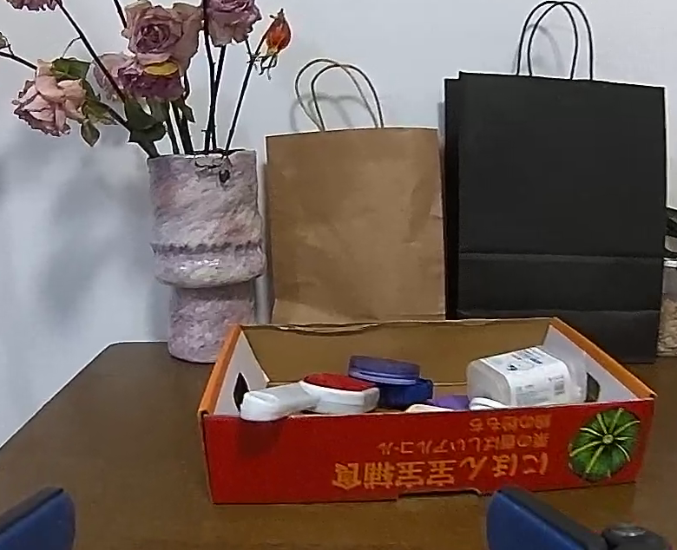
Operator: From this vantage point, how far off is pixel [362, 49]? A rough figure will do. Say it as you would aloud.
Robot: Seventy-seven centimetres.
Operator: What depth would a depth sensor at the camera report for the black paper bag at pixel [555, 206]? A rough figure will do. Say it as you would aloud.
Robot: Sixty-nine centimetres.
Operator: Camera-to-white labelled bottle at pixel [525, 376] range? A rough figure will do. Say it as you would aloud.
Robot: Forty-nine centimetres.
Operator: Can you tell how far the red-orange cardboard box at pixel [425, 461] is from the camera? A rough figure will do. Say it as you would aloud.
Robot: Forty-three centimetres.
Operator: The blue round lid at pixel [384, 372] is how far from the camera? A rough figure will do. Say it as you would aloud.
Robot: Fifty-eight centimetres.
